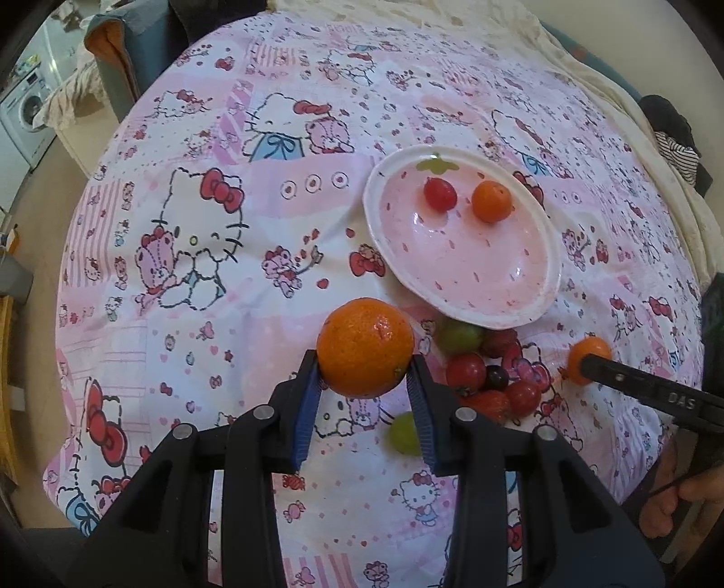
Q: The red cherry tomato: how wide? Reply in plain English.
A: Roughly 3.4 centimeters.
Q: Estimate, in the real 3D scene, the distance from the small orange at (491, 201) to the pink strawberry-print plate at (534, 312). Reply in plain English.
A: Somewhere around 11.0 centimeters.
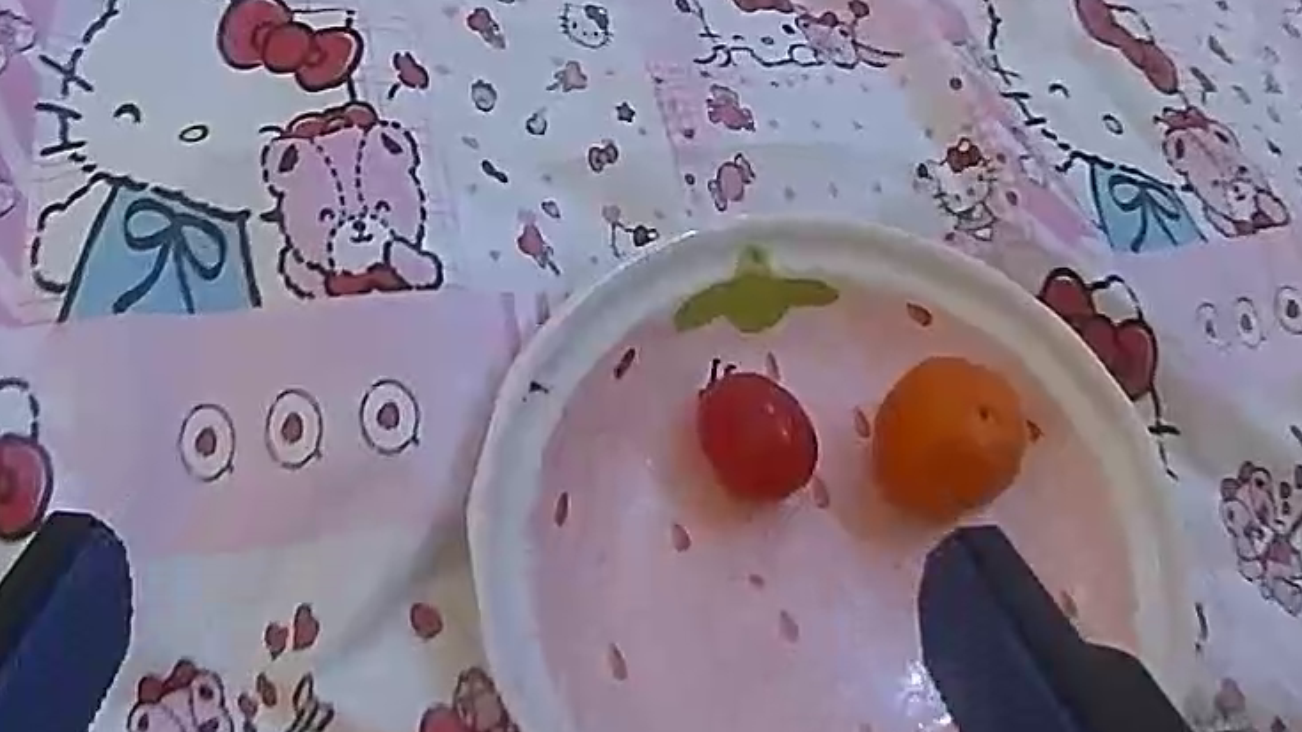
Q: The small red tomato: how wide? Reply in plain English.
A: Roughly 2.8 centimeters.
Q: Estimate, in the real 3D scene, the distance from the small red tomato at (760, 436) to the small orange fruit at (951, 431). Reply in plain English.
A: Somewhere around 5.1 centimeters.
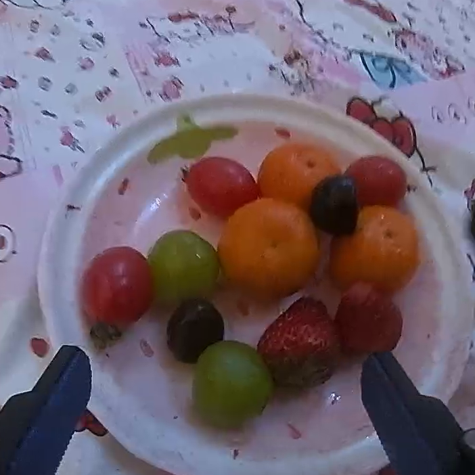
Q: The green fruit: how wide? Reply in plain English.
A: Roughly 3.1 centimeters.
Q: Estimate, in the real 3D scene, the distance from the green fruit at (230, 383) to the white plate at (60, 242). Reply in plain English.
A: Somewhere around 9.2 centimeters.
